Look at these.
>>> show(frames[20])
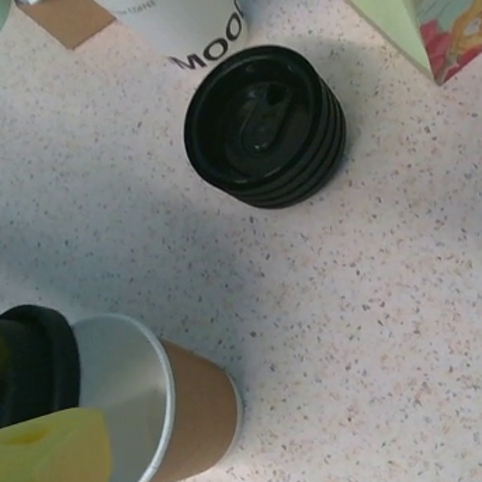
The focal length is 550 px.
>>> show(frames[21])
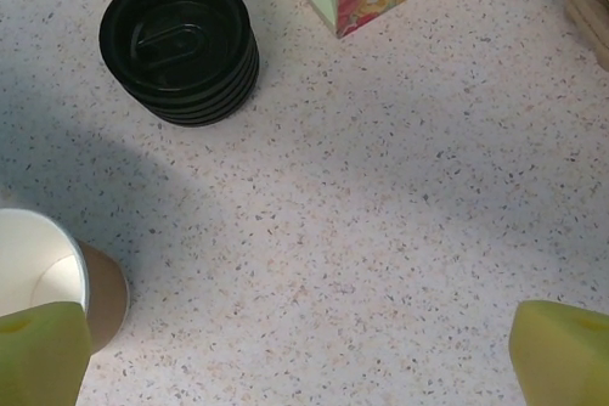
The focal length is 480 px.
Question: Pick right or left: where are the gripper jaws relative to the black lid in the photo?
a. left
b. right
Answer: b.

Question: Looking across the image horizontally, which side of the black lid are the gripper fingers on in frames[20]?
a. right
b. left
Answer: a.

